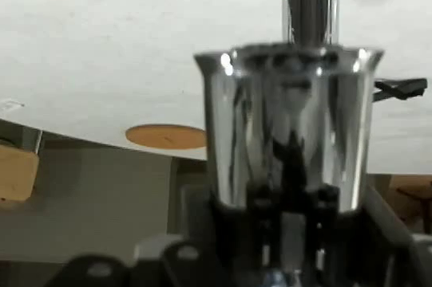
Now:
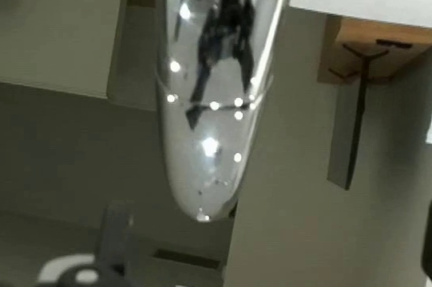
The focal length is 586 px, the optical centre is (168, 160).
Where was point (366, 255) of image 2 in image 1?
out of view
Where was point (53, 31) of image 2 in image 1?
[108, 208]
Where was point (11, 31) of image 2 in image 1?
[69, 213]
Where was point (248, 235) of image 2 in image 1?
out of view
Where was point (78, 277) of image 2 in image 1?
on the gripper
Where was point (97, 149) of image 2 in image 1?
out of view
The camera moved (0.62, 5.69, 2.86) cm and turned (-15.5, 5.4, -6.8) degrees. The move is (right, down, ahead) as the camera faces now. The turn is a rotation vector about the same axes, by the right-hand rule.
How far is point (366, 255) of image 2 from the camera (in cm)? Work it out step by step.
In image 1: out of view, so can't triangulate
Estimated depth ≈ 497.7 cm
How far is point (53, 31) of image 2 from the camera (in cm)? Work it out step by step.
In image 1: (108, 208)
Lens distortion: small
With the camera's turn undone = (108, 208) rotated by (15.5, -5.4, 6.8) degrees = (54, 37)
Disparity in y = 37 - 31 = 6 px, too small to triangulate
Estimated depth ≈ 589.7 cm
